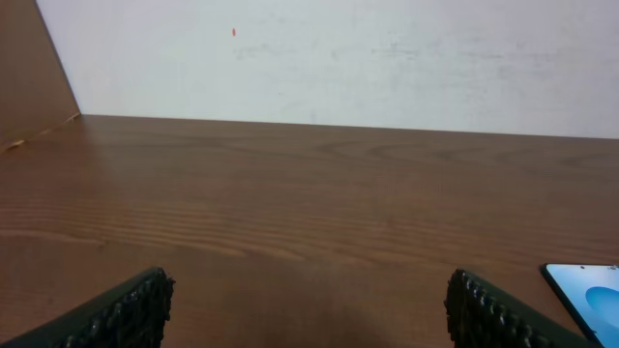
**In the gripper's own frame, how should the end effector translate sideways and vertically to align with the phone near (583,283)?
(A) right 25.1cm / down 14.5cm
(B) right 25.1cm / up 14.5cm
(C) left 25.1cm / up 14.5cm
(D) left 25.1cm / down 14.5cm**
A

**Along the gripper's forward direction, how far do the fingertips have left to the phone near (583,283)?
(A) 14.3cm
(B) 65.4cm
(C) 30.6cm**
A

